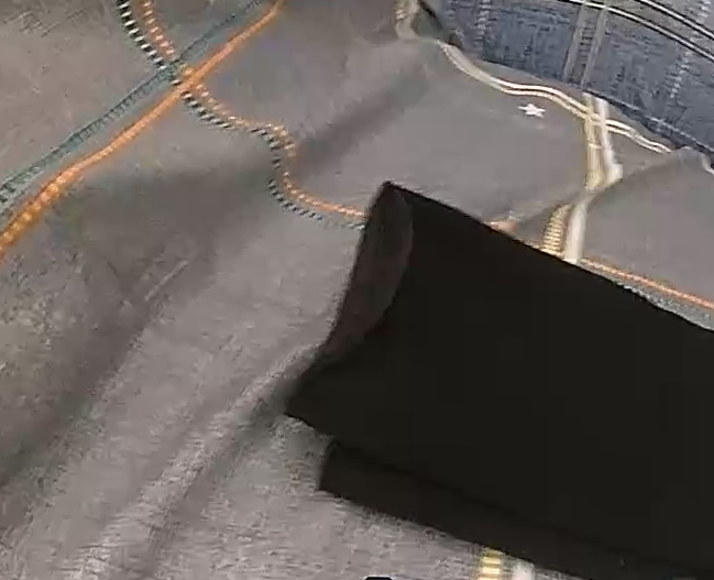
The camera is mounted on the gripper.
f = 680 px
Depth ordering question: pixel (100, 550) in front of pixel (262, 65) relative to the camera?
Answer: yes
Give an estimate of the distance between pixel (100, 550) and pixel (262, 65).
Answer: 8.7 in
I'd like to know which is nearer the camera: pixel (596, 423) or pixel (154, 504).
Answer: pixel (154, 504)
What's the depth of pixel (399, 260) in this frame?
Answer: 9.7 in
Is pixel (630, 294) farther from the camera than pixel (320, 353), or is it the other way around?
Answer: pixel (630, 294)
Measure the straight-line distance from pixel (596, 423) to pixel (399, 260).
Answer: 3.6 in
